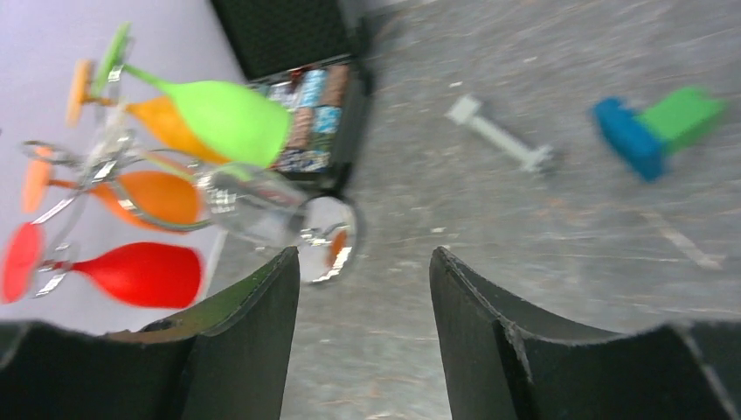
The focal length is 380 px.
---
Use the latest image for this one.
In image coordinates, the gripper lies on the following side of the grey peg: left.
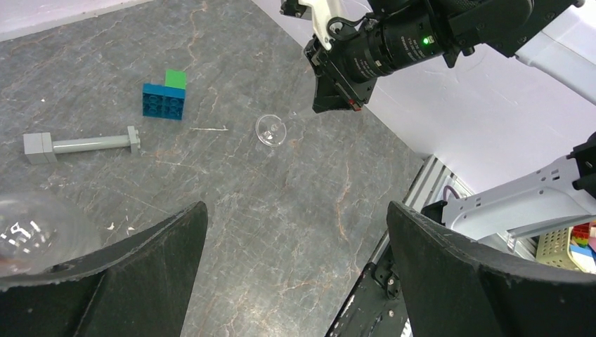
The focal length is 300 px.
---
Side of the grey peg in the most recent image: left.
